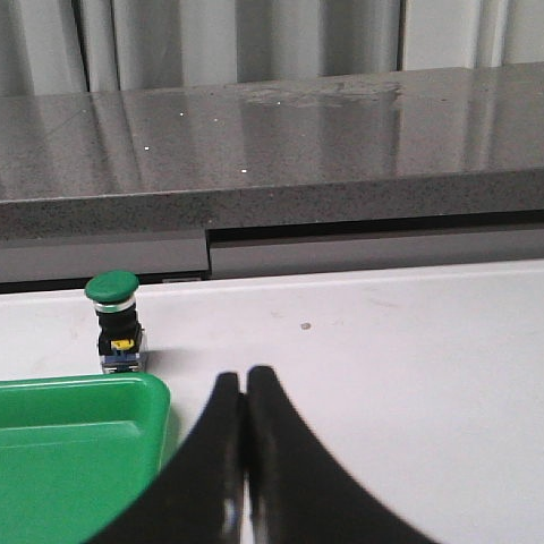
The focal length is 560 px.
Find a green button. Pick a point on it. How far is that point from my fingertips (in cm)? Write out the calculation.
Where the fingertips would meet: pixel (254, 412), depth ≈ 11.7 cm
Green button: pixel (113, 286), depth ≈ 39.8 cm
Ahead = object depth - fingertip depth = 39.8 - 11.7 = 28.1 cm
Right of the fingertips ≈ -9.3 cm
Down from the fingertips ≈ -1.3 cm
Distance = √(ahead² + right² + down²) = √(28.1² + (-9.3)² + (-1.3)²) = 29.6 cm
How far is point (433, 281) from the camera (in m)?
0.535
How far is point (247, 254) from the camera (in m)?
0.561
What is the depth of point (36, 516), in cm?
31.8
